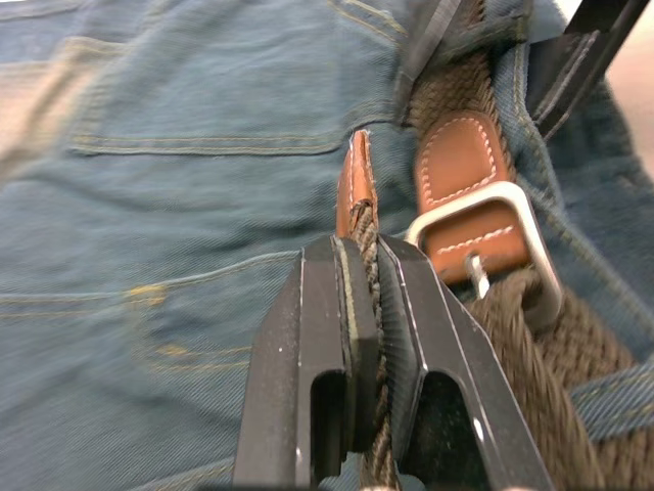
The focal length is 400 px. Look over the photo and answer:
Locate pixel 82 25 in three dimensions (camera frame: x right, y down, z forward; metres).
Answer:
(-0.183, -0.165, 0.305)

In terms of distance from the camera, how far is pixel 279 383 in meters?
0.056

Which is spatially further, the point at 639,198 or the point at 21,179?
the point at 21,179

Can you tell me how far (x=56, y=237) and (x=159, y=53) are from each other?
0.433 feet

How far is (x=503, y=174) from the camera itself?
0.119 meters

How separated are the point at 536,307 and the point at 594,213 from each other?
0.196 ft

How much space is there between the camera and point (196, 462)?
0.128m

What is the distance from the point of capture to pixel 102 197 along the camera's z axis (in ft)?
0.644

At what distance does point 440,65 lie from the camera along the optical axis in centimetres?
14.4

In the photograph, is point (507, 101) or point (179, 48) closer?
point (507, 101)

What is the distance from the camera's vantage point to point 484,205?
11.6 cm

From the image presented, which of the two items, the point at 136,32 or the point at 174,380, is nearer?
the point at 174,380

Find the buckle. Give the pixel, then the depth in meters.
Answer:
[510, 220], 0.110 meters

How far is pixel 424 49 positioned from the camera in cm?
14.0

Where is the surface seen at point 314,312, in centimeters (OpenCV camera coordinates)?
(-0.2, 1.1, 6.4)

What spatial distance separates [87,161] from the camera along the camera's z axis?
8.39 inches

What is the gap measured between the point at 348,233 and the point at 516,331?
42 millimetres

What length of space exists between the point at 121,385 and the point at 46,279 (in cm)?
6.8
